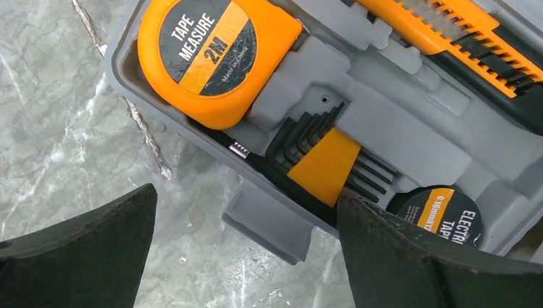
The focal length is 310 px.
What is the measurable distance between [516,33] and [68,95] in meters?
0.211

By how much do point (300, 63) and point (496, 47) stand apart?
8.0 cm

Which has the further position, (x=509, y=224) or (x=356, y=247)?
(x=509, y=224)

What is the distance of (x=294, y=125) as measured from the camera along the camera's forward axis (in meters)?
0.147

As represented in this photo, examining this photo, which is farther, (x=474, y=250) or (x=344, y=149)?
(x=344, y=149)

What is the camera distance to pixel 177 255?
0.592 ft

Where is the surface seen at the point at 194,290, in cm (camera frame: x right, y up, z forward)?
(-4.6, -8.1, 18.5)

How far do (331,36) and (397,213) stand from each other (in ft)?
0.292

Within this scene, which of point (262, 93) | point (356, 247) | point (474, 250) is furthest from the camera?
point (262, 93)

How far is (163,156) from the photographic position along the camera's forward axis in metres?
0.168

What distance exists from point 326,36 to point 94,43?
11.5 cm

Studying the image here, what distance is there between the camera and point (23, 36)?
0.508 feet

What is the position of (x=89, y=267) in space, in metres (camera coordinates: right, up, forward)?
(-0.052, -0.032, 0.086)

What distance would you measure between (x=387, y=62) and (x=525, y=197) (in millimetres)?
92

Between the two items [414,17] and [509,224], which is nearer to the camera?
[414,17]

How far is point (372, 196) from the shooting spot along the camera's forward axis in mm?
155

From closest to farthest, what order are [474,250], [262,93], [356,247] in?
[474,250] < [356,247] < [262,93]

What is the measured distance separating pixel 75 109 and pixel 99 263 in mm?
105

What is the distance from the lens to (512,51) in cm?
13.0

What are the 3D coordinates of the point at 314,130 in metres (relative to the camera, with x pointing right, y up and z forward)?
(0.020, 0.011, 0.148)

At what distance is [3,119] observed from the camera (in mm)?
165

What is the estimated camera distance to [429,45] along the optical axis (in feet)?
0.436

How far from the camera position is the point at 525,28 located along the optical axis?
0.428ft
